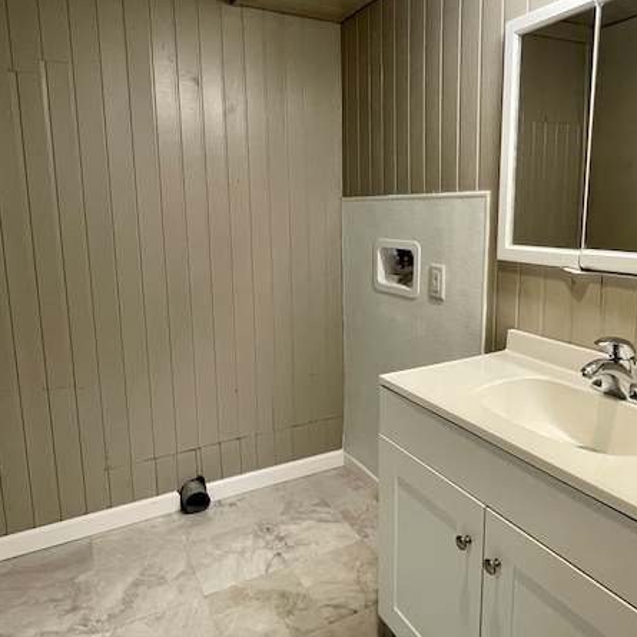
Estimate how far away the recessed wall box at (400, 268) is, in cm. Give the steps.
Endpoints: (397, 239), (397, 295)
Physical size ~ 22.4 cm
Apparent size = 295 - 239 = 56 px
Focal length ~ 520 px
Depth = focal length * physical size / apparent size = 520 * 22.4 / 56 = 208.0 cm
